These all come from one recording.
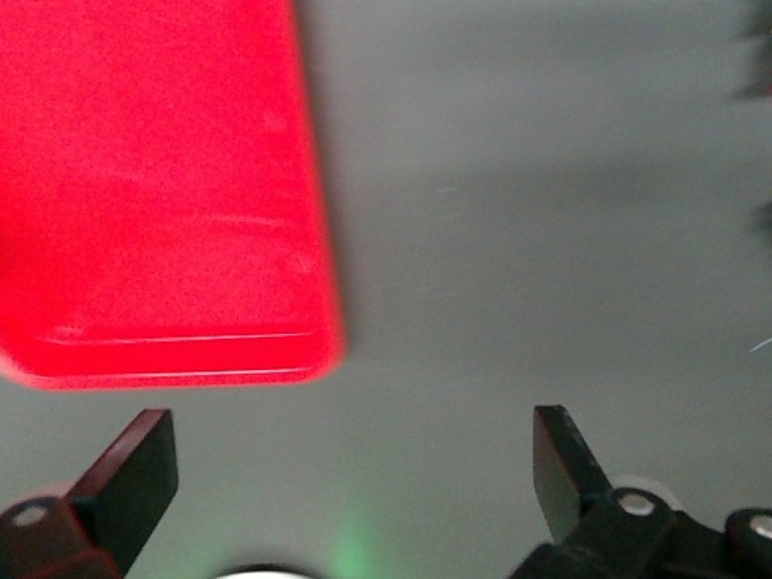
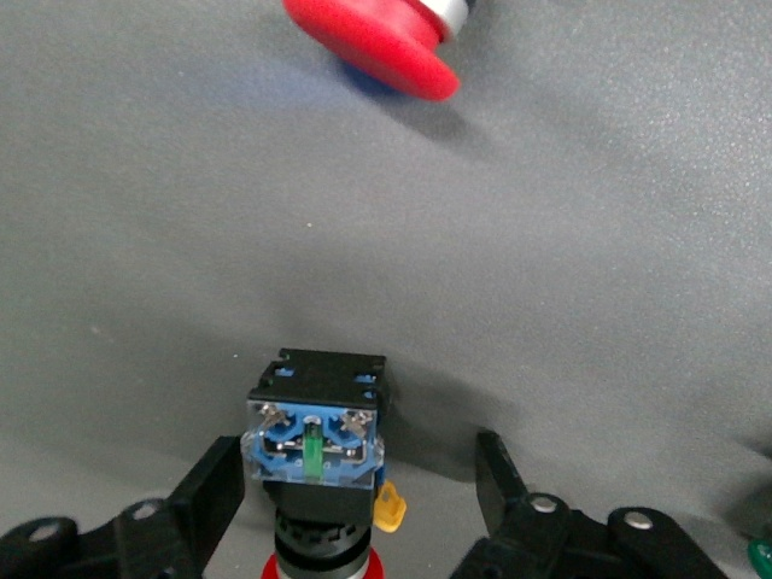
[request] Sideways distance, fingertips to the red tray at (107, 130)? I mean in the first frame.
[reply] 180mm to the left, roughly.
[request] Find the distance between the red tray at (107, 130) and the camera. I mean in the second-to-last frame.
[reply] Maybe 402mm.
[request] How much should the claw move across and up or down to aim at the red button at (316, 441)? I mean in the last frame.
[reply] Approximately 8mm to the left and 29mm up.
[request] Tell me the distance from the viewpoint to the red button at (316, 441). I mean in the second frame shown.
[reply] That's 118mm.
